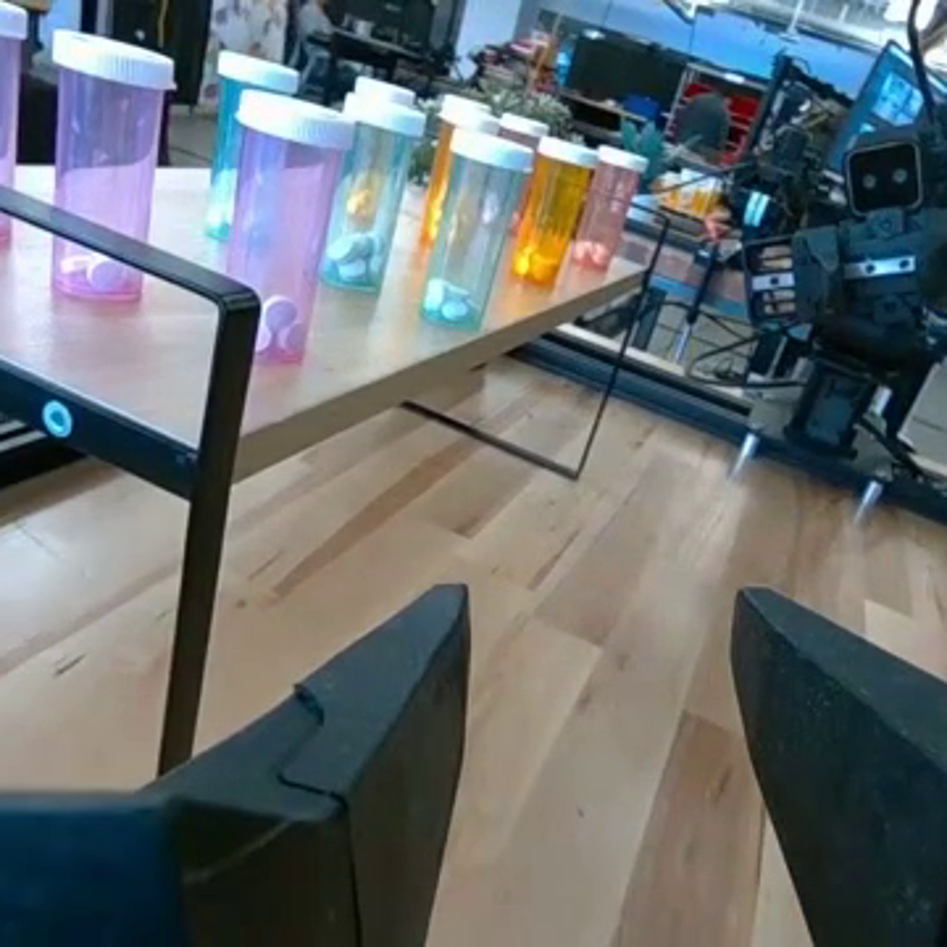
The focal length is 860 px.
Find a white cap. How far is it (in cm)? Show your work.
Pixel: (98, 56)
Edge pixels: (54, 45), (171, 75)
Span in the image = √((171 - 54)² + (75 - 45)²) = 121 px
Real span ≈ 2.9 cm
Distance = focal length × real span / span in the image = 860 × 2.9 / 121 = 20.6 cm
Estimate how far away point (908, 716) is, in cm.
7.2
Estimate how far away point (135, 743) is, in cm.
28.1
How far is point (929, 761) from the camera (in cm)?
6.6
